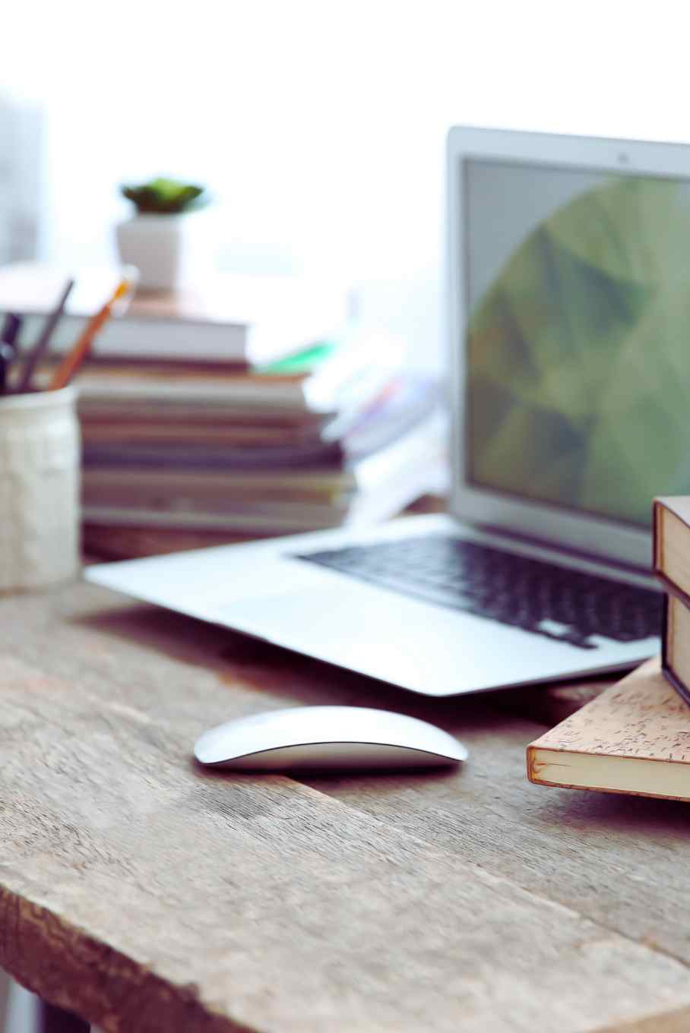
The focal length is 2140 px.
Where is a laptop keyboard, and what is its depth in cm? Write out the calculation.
Pixel: (504, 588)
Edges: (296, 557), (659, 622)
Span in the image = sqrt((659 - 296)**2 + (622 - 557)**2) = 369 px
True span ~ 18.5 cm
Depth = focal length * true span / span in the image = 2140 * 18.5 / 369 = 107.3 cm
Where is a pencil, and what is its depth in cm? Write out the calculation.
Pixel: (86, 340)
Edges: (52, 390), (127, 279)
Span in the image = sqrt((127 - 52)**2 + (390 - 279)**2) = 134 px
True span ~ 7.3 cm
Depth = focal length * true span / span in the image = 2140 * 7.3 / 134 = 116.6 cm
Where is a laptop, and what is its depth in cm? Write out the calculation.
Pixel: (511, 441)
Edges: (375, 677), (681, 148)
Span in the image = sqrt((681 - 375)**2 + (677 - 148)**2) = 611 px
True span ~ 31.4 cm
Depth = focal length * true span / span in the image = 2140 * 31.4 / 611 = 110.0 cm
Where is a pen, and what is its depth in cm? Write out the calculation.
Pixel: (43, 340)
Edges: (19, 392), (71, 280)
Span in the image = sqrt((71 - 19)**2 + (392 - 280)**2) = 123 px
True span ~ 6.7 cm
Depth = focal length * true span / span in the image = 2140 * 6.7 / 123 = 116.6 cm
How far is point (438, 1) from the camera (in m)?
1.38
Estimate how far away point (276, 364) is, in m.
1.25
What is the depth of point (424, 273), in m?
1.48
